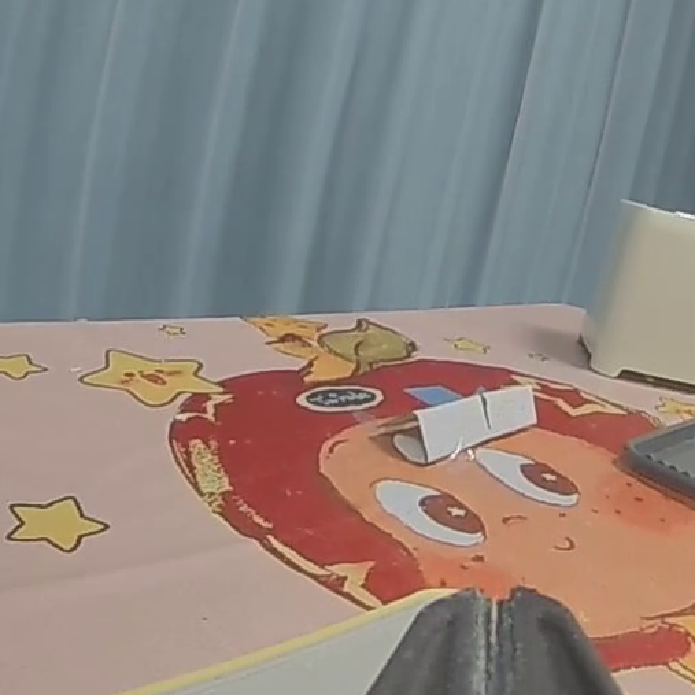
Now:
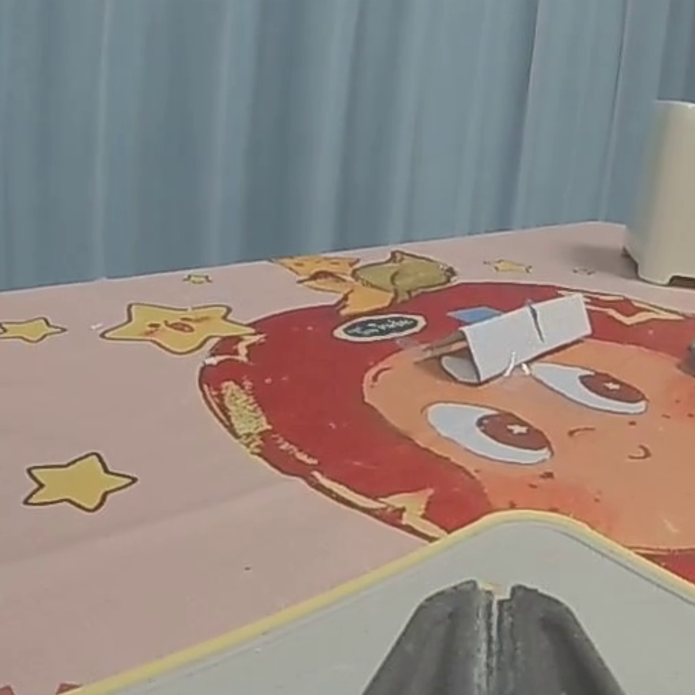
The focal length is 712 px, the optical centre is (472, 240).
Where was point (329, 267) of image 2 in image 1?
[297, 331]
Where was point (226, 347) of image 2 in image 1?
[196, 404]
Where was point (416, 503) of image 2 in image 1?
[357, 574]
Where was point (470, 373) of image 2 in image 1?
[419, 453]
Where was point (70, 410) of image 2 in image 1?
[49, 452]
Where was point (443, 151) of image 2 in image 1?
[418, 214]
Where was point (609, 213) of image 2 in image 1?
[572, 294]
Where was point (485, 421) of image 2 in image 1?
[428, 501]
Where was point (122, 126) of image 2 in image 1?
[110, 159]
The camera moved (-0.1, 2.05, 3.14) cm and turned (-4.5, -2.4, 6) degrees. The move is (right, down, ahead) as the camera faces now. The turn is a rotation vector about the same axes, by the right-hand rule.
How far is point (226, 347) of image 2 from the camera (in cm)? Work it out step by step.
In image 1: (196, 404)
Lens distortion: too large to triangulate
Estimated depth ≈ 35.5 cm
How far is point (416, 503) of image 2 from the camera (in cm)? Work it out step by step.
In image 1: (357, 574)
Lens distortion: too large to triangulate
Estimated depth ≈ 23.6 cm
